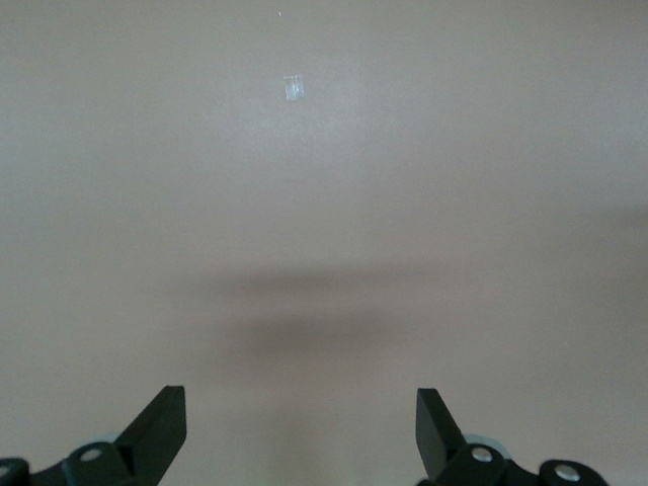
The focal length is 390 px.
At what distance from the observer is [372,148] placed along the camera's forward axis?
1.775ft

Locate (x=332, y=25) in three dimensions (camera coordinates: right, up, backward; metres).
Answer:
(0.007, 0.290, -0.510)

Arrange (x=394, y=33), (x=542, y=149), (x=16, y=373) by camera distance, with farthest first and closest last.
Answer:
(x=16, y=373)
(x=542, y=149)
(x=394, y=33)

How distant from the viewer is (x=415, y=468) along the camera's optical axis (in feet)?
2.09

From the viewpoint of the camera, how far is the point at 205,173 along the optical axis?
0.54 m

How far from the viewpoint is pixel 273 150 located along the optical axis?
0.54m

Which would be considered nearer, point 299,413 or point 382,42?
point 382,42

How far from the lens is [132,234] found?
555 mm

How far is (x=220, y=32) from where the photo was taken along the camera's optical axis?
1.664 ft

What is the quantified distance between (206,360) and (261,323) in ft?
0.34

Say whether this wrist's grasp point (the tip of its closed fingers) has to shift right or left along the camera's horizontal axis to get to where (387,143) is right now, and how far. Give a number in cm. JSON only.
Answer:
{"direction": "right", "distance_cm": 9.3}

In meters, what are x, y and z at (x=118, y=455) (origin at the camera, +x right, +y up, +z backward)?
(-0.057, -0.057, -0.106)

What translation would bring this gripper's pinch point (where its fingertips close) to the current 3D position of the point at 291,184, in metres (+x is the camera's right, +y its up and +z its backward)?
(-0.040, 0.149, -0.383)

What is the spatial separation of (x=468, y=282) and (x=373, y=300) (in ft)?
0.47

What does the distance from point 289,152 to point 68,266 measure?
358 millimetres

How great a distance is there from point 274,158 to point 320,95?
10.4cm

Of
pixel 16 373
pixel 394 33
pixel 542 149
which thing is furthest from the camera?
pixel 16 373

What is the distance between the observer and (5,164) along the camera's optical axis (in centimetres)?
53.0

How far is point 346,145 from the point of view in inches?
21.23

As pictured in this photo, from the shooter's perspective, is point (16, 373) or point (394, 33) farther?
point (16, 373)

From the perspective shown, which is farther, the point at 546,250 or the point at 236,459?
the point at 236,459

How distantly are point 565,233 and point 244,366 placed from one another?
51.7 cm

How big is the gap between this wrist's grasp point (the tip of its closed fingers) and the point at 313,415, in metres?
0.49

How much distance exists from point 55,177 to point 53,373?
29.4cm

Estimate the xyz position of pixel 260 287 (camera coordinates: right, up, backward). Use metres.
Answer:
(-0.097, -0.058, -0.574)

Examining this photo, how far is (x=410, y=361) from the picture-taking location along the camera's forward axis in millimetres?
602

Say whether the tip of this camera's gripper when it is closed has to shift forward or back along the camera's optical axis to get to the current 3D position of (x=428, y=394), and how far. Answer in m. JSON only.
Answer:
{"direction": "back", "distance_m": 0.023}
